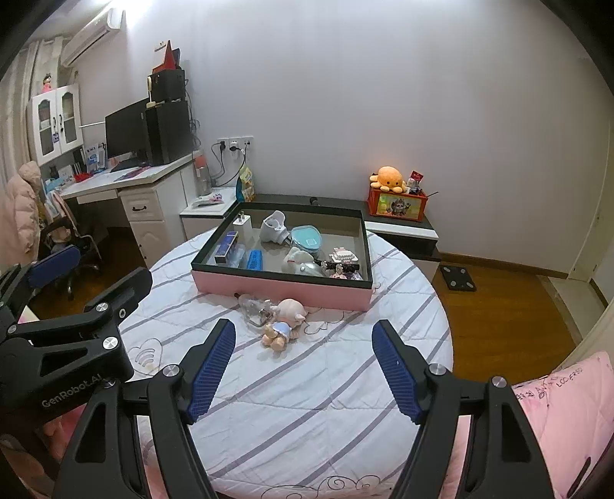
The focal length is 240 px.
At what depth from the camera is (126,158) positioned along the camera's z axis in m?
1.362

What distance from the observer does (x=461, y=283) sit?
139.2 cm

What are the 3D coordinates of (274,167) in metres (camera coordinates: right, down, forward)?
(-0.171, -0.604, 1.405)

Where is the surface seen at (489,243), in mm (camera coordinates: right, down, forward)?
(1514, -156, 1460)

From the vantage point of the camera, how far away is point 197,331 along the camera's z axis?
0.311m

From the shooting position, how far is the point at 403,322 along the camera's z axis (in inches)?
12.86

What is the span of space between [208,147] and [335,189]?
893 mm

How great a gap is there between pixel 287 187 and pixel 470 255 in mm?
1512

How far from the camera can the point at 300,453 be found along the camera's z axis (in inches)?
7.36

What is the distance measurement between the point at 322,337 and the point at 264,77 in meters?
1.415

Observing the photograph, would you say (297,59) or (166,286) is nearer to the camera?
(166,286)

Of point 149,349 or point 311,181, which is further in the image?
point 311,181

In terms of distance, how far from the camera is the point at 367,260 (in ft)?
1.207

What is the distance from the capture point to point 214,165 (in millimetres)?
1423

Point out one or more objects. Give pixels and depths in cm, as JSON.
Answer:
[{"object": "pink box", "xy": [283, 286], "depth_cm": 34.2}, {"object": "blue bar", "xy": [255, 260], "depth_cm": 41.6}, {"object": "white charger", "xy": [242, 223], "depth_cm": 45.5}, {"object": "black scale", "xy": [458, 278], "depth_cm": 144.0}, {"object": "teal case", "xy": [305, 237], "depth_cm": 44.2}, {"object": "small pig doll", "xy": [283, 322], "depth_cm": 30.9}]

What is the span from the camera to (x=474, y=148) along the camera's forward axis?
1.091m

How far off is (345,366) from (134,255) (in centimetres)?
202.1

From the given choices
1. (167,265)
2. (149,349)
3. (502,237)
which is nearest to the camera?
(149,349)
